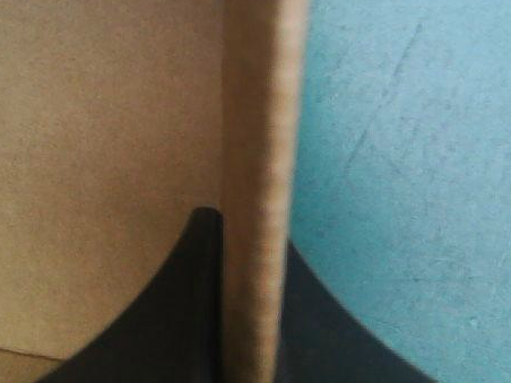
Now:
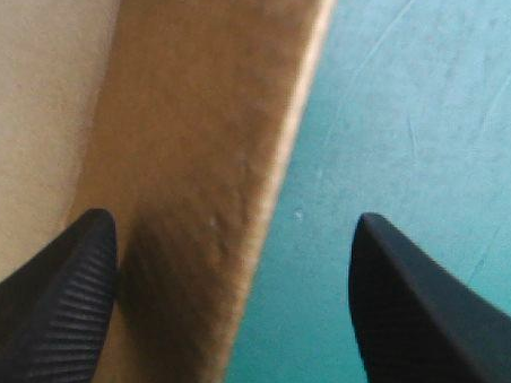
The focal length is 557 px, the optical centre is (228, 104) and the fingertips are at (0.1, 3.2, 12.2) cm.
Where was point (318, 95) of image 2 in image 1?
[492, 225]
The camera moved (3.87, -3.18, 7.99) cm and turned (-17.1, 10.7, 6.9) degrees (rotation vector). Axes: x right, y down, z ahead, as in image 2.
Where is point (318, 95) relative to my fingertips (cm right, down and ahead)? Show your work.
In image 1: (492, 225)
Lens distortion: small
Corrected for the turn = (492, 225) rotated by (17.1, -10.7, -6.9) degrees = (373, 30)
Shift in y = 30 − 95 = -65 px
Pixels from centre = 30 − 104 = -74 px
Depth = (focal length × move down − pixels from centre × move ahead) / shift = (557 × (-3.18) − (-74) × 7.99) / (-65) = (-1771.26 − (-591.26)) / (-65) = -1180 / (-65) = 18.2 cm
Right of the camera = (x − centre x) × depth / focal length = (318 − 228) × 18.2 / 557 = 2.9 cm
Down from the camera = (y − centre y) × depth / focal length = (95 − 104) × 18.2 / 557 = -0.3 cm
Offset = (right, down, depth) − fingertips = (2.9, -0.3, 18.2) − (0.1, 3.2, 12.2) = (2.8, -3.5, 6.0) cm
Between the fingers? no
